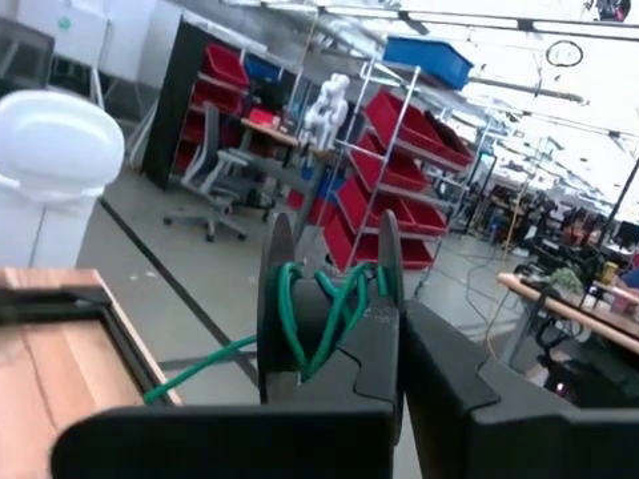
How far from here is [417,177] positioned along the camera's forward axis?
3.32 meters

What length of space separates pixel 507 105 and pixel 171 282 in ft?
13.74

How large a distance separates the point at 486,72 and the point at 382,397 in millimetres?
5503

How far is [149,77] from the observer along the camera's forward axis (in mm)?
4628

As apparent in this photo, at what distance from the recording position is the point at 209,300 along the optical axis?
2598mm

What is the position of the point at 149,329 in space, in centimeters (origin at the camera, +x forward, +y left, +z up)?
(212.5, 80.4, -43.0)

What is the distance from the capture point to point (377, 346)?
7.6cm

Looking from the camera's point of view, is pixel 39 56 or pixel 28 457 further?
pixel 39 56

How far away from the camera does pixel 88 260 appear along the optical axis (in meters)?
2.61

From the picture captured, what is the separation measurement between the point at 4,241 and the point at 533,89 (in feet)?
16.23

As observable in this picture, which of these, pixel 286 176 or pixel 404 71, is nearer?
pixel 404 71

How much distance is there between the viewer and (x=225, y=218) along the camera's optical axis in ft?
12.25

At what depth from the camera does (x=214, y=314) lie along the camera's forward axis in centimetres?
245.6

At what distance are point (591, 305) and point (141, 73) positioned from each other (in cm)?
453.4

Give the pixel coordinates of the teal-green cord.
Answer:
(333, 318)

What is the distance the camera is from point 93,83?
4.29 meters

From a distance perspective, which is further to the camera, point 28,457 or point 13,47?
point 13,47

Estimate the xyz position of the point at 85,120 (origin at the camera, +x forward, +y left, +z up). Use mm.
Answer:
(1669, 860, 441)
